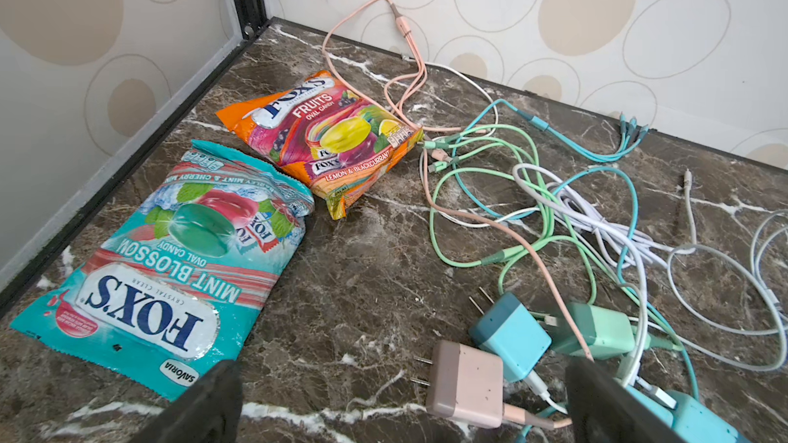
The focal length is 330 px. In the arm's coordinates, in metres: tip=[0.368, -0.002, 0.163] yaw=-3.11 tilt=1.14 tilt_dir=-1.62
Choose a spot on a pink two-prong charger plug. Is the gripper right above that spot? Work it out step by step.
Pink two-prong charger plug: at (466, 382)
Where the gripper would land: (360, 430)
Gap right in the image ≈ 0.066 m
Gap up in the image ≈ 0.022 m
Image right, in the arm's axes = (cos(yaw), sin(yaw)) = (cos(-3.11), sin(-3.11)) = (-1.000, -0.032)
Image up, in the arm's axes = (-sin(yaw), cos(yaw)) = (0.032, -1.000)
Move = gap right × image right + gap up × image up = 0.066 × (-1.000, -0.032) + 0.022 × (0.032, -1.000) = (-0.065, -0.024) m
Goal = tip + move = (0.368, -0.002) + (-0.065, -0.024) = (0.303, -0.026) m
Distance to move = √((-0.065)² + (-0.024)²) = 0.069 m
Lined up (within 0.02 m)? 0.069 ≥ 0.02, so no
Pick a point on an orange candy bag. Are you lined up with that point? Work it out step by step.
Orange candy bag: at (329, 137)
Where the gripper would land: (360, 430)
Gap right in the image ≈ -0.045 m
Gap up in the image ≈ 0.211 m
Image right, in the arm's axes = (cos(yaw), sin(yaw)) = (cos(-3.11), sin(-3.11)) = (-1.000, -0.032)
Image up, in the arm's axes = (-sin(yaw), cos(yaw)) = (0.032, -1.000)
Move = gap right × image right + gap up × image up = -0.045 × (-1.000, -0.032) + 0.211 × (0.032, -1.000) = (0.052, -0.210) m
Goal = tip + move = (0.368, -0.002) + (0.052, -0.210) = (0.420, -0.212) m
Distance to move = √(0.052² + (-0.210)²) = 0.216 m
Lined up (within 0.02 m)? 0.216 ≥ 0.02, so no
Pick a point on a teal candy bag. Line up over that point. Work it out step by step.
Teal candy bag: at (166, 274)
Where the gripper would land: (360, 430)
Gap right in the image ≈ -0.139 m
Gap up in the image ≈ 0.080 m
Image right, in the arm's axes = (cos(yaw), sin(yaw)) = (cos(-3.11), sin(-3.11)) = (-1.000, -0.032)
Image up, in the arm's axes = (-sin(yaw), cos(yaw)) = (0.032, -1.000)
Move = gap right × image right + gap up × image up = -0.139 × (-1.000, -0.032) + 0.080 × (0.032, -1.000) = (0.142, -0.076) m
Goal = tip + move = (0.368, -0.002) + (0.142, -0.076) = (0.510, -0.078) m
Distance to move = √(0.142² + (-0.076)²) = 0.161 m
Lined up already (within 0.02 m)? 0.161 ≥ 0.02, so no
